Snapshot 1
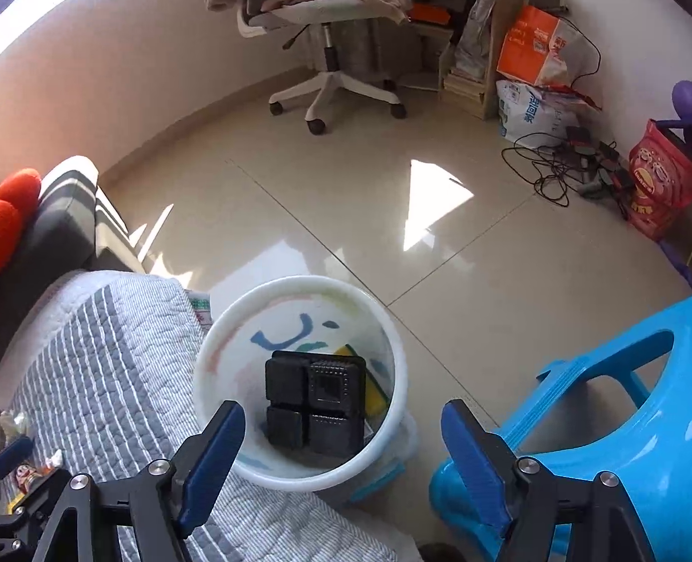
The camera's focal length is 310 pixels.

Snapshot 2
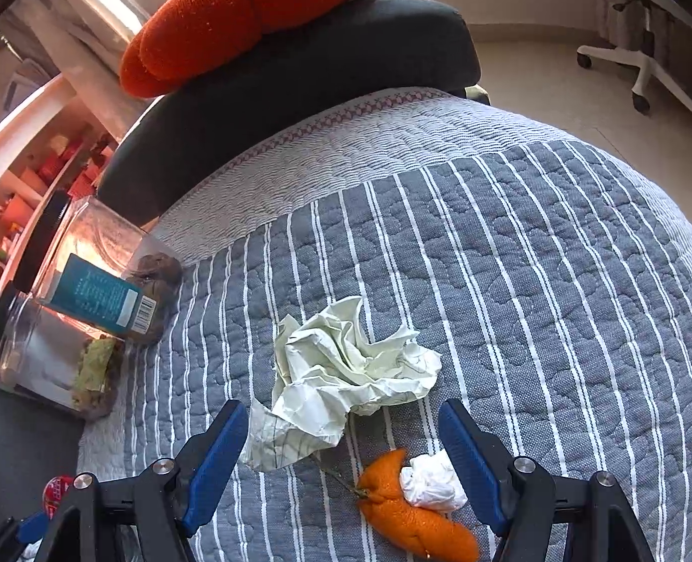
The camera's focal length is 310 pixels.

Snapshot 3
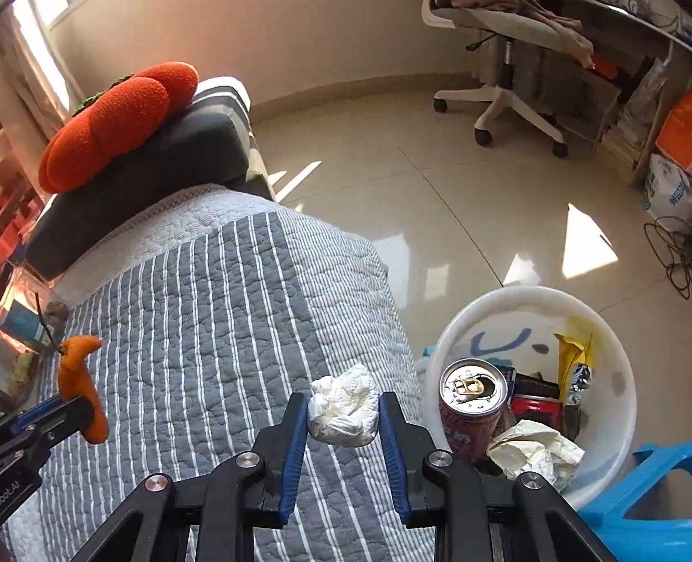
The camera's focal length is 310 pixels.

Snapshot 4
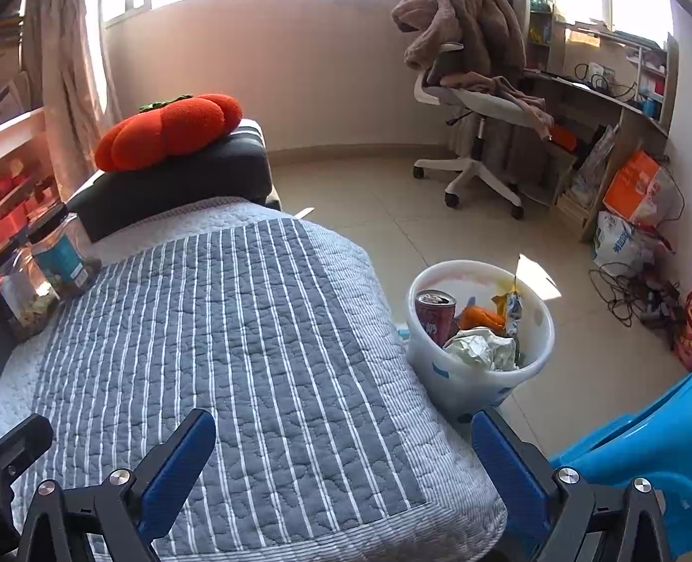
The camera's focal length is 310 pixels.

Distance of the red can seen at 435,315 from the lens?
Approx. 320 mm.
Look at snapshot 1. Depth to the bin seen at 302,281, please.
Approx. 286 mm.
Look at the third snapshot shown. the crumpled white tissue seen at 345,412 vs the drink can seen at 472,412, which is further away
The drink can.
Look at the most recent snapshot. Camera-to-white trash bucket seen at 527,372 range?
Approx. 265 mm.
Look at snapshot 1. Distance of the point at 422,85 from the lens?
Approx. 1235 mm.
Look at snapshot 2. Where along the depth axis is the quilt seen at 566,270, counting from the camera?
Approx. 149 mm.
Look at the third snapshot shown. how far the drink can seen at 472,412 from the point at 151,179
Approx. 556 mm.
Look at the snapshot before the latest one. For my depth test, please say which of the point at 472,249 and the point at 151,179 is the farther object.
The point at 472,249.
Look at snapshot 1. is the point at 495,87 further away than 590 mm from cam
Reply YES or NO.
YES.
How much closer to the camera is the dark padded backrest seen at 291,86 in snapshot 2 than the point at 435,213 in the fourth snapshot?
891 mm.
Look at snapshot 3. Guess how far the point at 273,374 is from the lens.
Approx. 257 mm.
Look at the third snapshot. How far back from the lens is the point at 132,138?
Approx. 370 mm.
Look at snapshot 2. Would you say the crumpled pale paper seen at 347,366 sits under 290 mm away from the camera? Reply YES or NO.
YES.
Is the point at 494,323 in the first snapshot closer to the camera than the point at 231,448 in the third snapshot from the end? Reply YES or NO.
NO.
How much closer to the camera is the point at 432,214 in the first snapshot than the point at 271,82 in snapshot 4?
586 mm.
